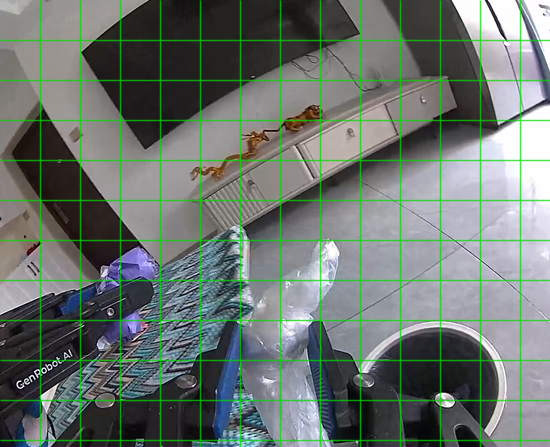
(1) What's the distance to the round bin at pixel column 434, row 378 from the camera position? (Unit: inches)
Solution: 15.9 inches
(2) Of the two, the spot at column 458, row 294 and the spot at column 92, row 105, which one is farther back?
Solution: The spot at column 92, row 105
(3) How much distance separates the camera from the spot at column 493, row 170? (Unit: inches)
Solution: 39.4 inches
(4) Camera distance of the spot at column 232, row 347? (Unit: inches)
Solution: 3.8 inches
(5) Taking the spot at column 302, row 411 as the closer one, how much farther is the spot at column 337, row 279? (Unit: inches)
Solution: 35.5 inches
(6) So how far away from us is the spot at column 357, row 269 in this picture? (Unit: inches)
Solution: 38.9 inches
